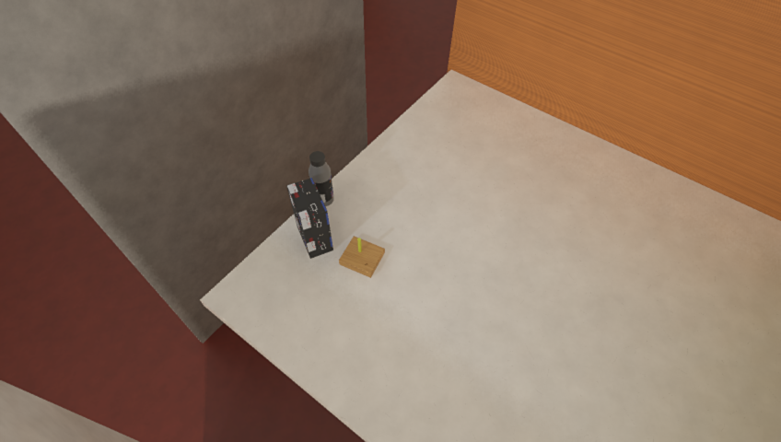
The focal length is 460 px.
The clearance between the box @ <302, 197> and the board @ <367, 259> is 1.0 in.
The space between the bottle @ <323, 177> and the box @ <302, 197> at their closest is 1.3 in.
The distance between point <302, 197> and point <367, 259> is 7.0 in.
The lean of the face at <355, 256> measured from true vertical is 89°.
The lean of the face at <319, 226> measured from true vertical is 0°.
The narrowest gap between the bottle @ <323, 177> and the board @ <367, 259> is 4.2 in.
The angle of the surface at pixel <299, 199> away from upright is 89°.
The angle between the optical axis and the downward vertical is 35°.
